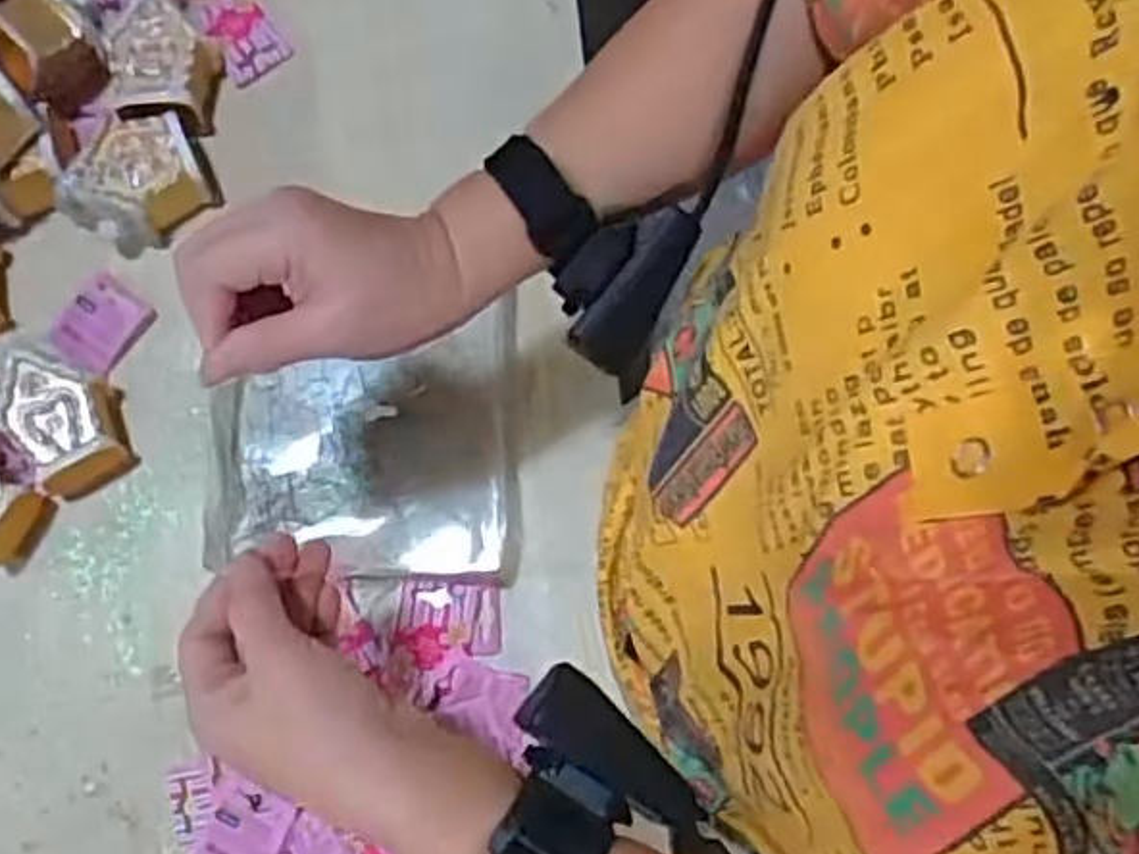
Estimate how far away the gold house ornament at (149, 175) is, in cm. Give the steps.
Endpoints: (81, 227), (196, 137)
Real span: about 9.0 cm
Span in pixels = sqrt((196 - 81)^2 + (227 - 137)^2) = 146 px
Focal length: about 1100 px
Distance from the camera = focal length * real span / span in pixels = 1100 * 9.0 / 146 = 67.8 cm
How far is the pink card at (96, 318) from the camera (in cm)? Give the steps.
Endpoints: (132, 291), (70, 365)
Real span: about 6.0 cm
Span in pixels = sqrt((132 - 70)^2 + (365 - 291)^2) = 97 px
Distance from the camera = focal length * real span / span in pixels = 1100 * 6.0 / 97 = 68.0 cm
